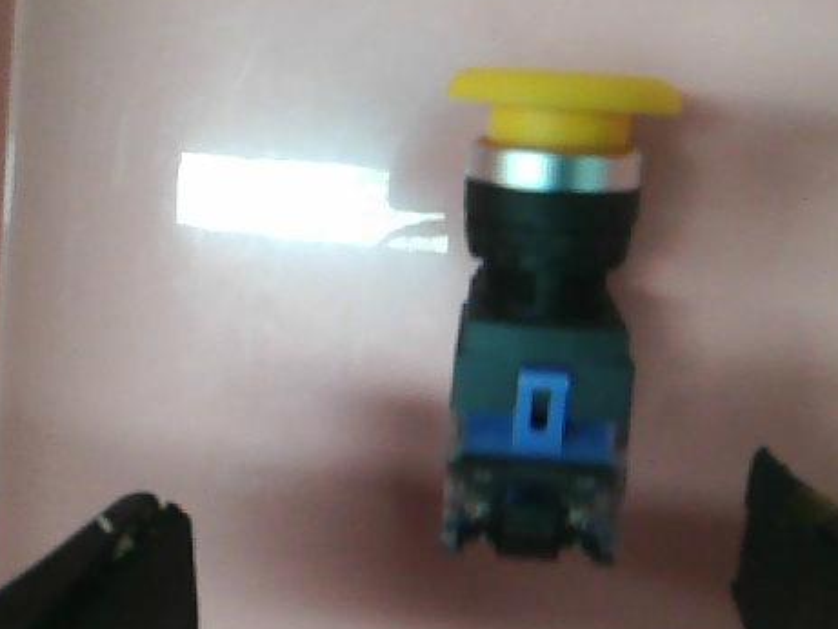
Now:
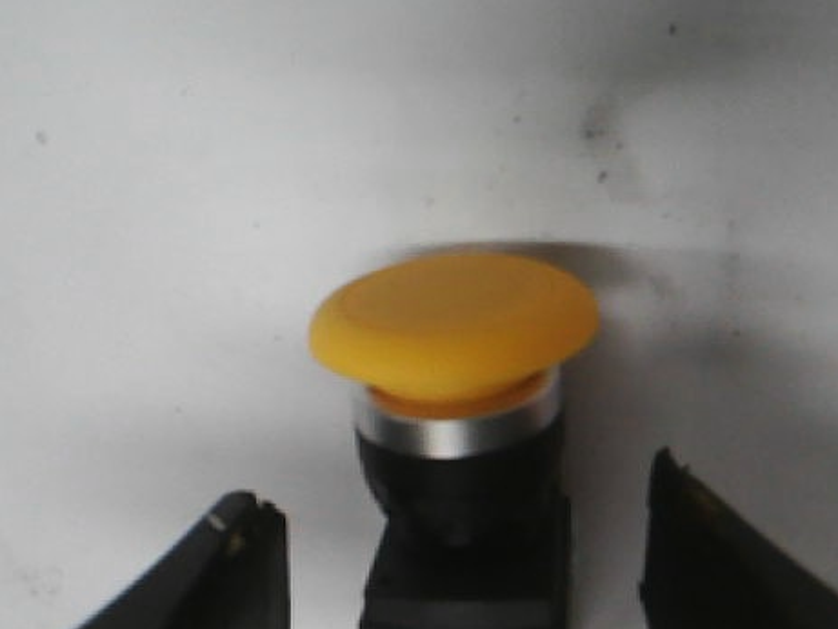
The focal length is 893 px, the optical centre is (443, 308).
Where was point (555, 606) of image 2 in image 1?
moved
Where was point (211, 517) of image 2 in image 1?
on the gripper
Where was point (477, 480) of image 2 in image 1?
moved
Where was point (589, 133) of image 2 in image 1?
out of view
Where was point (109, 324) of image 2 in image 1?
out of view
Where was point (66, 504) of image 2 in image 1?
out of view
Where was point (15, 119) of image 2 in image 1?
out of view
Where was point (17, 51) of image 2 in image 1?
out of view
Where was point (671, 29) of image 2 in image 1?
out of view
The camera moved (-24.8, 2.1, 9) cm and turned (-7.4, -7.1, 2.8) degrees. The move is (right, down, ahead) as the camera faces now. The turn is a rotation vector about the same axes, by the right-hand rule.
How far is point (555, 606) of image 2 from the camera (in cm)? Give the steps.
Match in image 1: it moved, so can't triangulate
Estimated depth ≈ 11.9 cm
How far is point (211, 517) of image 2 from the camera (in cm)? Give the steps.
Match in image 1: it moves with the camera, so can't triangulate
Estimated depth ≈ 10.4 cm
